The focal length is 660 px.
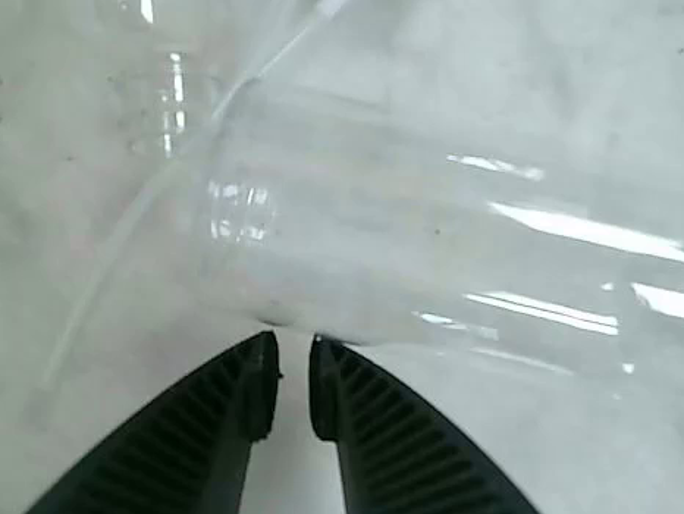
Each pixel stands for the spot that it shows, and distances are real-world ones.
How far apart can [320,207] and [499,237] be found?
37 millimetres

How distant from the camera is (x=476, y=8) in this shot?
0.14m

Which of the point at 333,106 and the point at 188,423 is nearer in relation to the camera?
the point at 188,423

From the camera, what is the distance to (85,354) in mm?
133

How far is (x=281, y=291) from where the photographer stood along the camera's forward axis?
0.14 meters

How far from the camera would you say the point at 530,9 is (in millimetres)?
141

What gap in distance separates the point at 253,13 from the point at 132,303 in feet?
0.21

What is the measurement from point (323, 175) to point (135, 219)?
0.131ft

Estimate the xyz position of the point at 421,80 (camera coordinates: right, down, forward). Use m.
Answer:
(0.017, -0.037, 0.139)

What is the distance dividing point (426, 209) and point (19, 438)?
0.09m

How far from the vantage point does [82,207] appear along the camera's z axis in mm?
135

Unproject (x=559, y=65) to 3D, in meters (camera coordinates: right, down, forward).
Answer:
(0.045, -0.040, 0.140)

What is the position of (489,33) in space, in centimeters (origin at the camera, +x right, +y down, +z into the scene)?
(3.1, -4.7, 14.0)

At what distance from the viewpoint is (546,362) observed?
0.14 meters

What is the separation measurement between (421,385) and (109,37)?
9.7 cm

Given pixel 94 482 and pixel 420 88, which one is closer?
pixel 94 482

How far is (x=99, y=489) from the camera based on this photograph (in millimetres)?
87

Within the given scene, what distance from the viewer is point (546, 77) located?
0.14m

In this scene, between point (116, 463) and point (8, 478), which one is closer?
point (116, 463)

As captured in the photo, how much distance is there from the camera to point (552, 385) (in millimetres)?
135

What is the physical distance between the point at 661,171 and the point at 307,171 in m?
0.07
